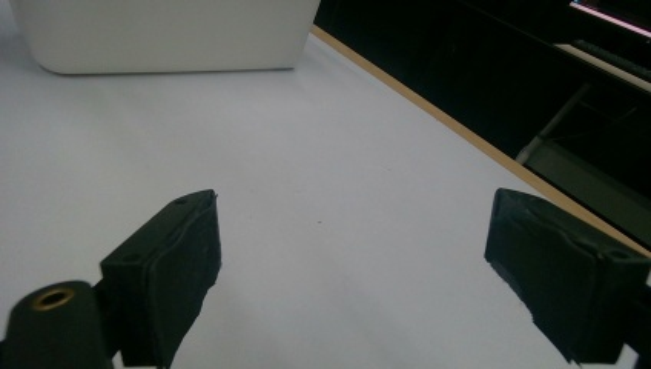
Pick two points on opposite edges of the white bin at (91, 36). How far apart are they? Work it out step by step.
True size: about 25.5 cm
Edges: (26, 36), (306, 36)
Size in pixels = 306 - 26 = 280 px
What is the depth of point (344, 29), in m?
1.498
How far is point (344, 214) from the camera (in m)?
0.258
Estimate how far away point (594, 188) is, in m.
1.432
